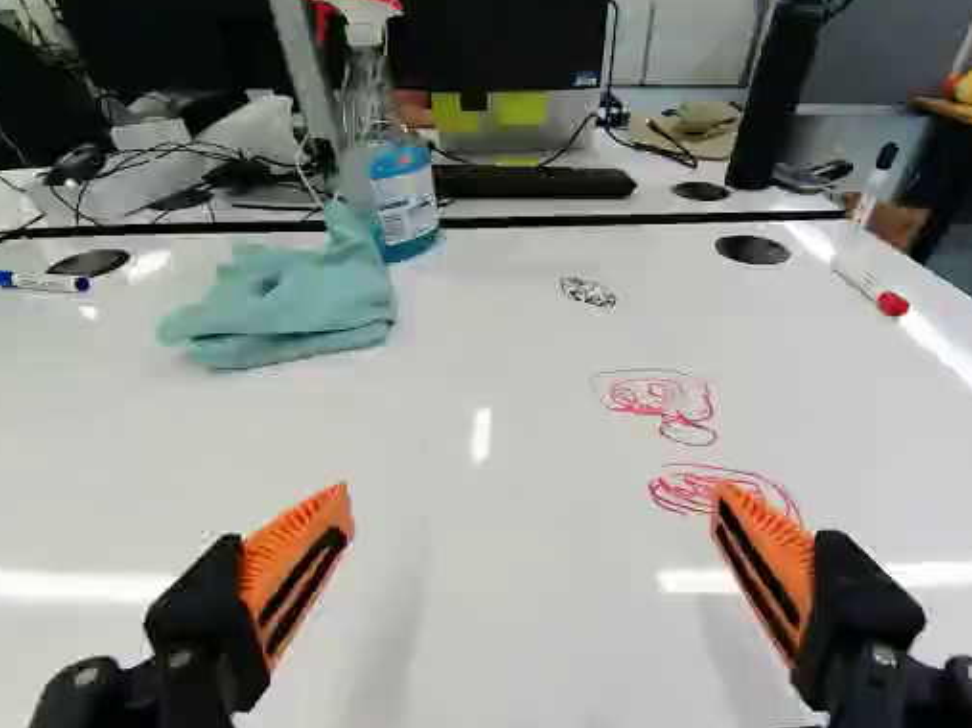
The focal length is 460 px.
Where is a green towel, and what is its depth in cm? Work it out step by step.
Location: (280, 305)
Opposite edges: (189, 349), (381, 261)
Apparent size = √((381 − 189)² + (349 − 261)²) = 211 px
Real size ≈ 20.0 cm
Distance from the camera = focal length × real size ÷ apparent size = 460 × 20.0 ÷ 211 = 43.6 cm
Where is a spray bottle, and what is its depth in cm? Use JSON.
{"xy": [386, 148], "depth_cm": 49.2}
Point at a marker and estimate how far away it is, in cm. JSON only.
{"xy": [33, 282], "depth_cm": 49.8}
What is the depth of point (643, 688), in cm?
20.7
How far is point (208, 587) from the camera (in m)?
0.11
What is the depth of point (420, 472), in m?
0.31
